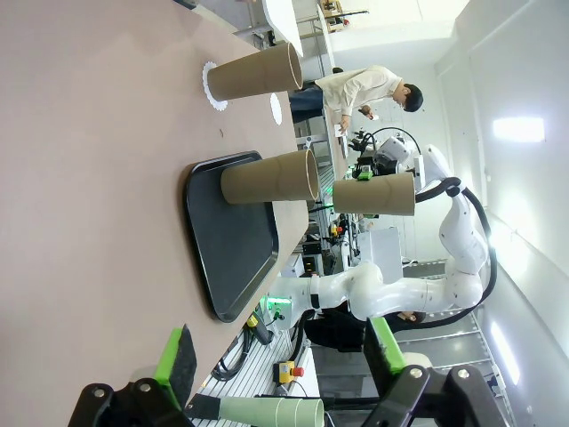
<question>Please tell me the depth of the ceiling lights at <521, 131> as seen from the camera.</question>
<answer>257 cm</answer>
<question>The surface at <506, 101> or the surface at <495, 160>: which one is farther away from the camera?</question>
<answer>The surface at <495, 160></answer>
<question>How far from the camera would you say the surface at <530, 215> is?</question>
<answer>263 cm</answer>
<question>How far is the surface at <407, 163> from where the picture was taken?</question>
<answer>70 cm</answer>
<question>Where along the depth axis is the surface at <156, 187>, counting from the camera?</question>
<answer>39 cm</answer>
